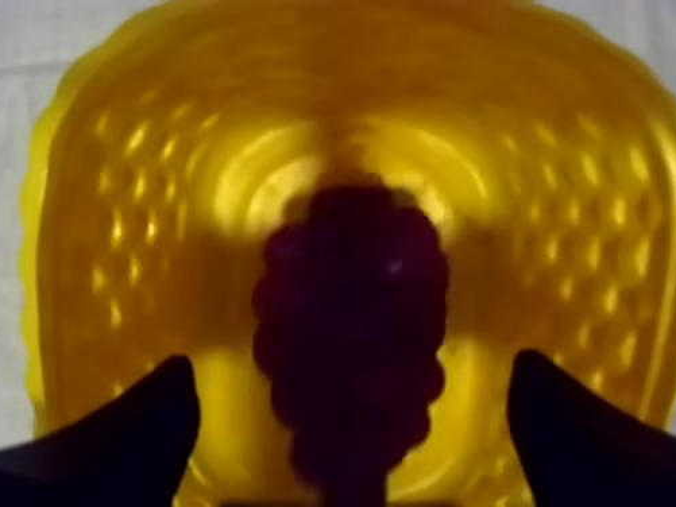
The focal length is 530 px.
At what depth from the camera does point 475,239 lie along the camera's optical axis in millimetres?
222

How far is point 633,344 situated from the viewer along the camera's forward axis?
0.507 ft

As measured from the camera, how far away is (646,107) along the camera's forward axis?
0.130 m

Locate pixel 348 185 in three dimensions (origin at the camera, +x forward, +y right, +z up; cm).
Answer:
(21.7, 0.4, 2.8)

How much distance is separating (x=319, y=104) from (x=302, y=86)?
18mm

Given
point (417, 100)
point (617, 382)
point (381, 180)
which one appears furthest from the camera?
point (381, 180)

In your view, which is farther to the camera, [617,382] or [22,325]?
[22,325]

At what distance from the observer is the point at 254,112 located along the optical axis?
19.5 cm

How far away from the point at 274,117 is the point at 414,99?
0.055 metres

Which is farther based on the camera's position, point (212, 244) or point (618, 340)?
point (212, 244)

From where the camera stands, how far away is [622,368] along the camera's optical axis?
15.8 centimetres

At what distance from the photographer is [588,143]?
16.0 centimetres

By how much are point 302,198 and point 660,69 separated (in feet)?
0.624

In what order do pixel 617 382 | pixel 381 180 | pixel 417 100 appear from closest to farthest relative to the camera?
pixel 617 382
pixel 417 100
pixel 381 180

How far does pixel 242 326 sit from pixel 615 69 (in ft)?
0.554

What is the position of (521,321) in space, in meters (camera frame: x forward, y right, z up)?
(0.213, 0.078, -0.029)

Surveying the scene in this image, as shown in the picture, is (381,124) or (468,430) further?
(468,430)

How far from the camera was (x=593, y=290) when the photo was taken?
6.89 inches

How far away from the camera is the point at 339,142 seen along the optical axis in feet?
0.699

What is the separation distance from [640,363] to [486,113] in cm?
10.7

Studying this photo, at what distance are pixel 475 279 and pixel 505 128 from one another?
0.226 ft

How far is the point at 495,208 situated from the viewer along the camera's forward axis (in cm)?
21.7

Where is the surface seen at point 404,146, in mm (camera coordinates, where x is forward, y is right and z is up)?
(214, 27, 45)
